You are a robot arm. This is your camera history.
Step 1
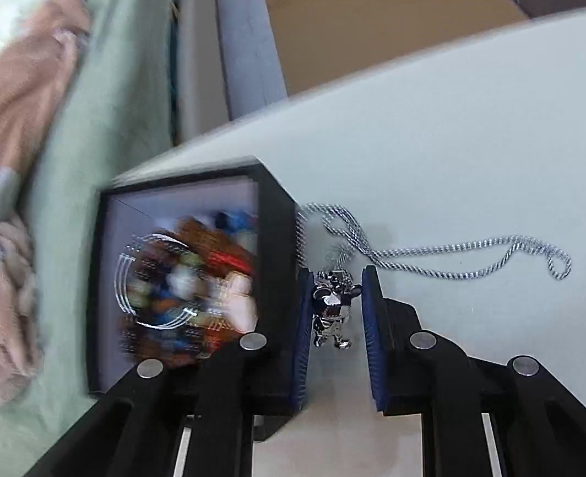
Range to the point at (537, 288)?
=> I'd estimate 14.4 centimeters.
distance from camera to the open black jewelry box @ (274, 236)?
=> Maybe 15.4 centimeters.
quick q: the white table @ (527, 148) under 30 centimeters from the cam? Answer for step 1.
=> Yes
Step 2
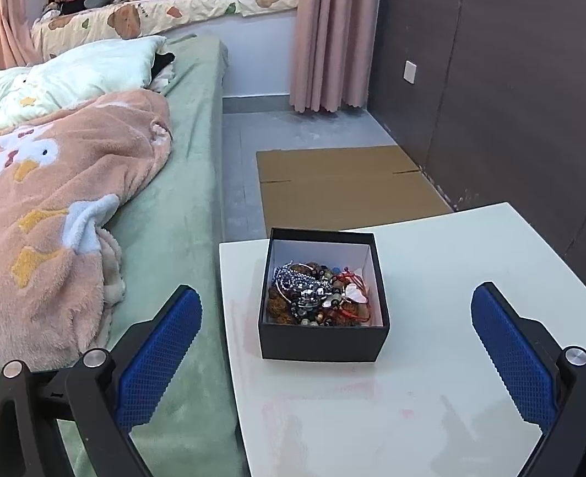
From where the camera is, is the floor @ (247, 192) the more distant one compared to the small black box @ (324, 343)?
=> Yes
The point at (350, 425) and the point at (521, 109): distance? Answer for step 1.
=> Around 21.1 centimeters.
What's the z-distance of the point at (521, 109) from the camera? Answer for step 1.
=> I'd estimate 16.3 centimeters.
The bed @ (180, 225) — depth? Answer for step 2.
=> Its depth is about 43.7 centimeters.
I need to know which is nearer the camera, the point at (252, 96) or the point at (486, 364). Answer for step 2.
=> The point at (486, 364) is closer to the camera.
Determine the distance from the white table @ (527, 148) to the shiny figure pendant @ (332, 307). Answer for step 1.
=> ~15.0 centimeters
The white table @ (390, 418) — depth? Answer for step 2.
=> About 25.5 centimeters.
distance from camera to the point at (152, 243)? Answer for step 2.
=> Maybe 40.7 centimeters.
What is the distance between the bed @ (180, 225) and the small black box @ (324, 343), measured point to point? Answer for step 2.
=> Around 26.0 centimeters, point to point.
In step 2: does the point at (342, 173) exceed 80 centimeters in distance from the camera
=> Yes
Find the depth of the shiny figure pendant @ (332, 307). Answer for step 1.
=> 11.8 centimeters, roughly.
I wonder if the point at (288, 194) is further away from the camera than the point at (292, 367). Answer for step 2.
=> Yes
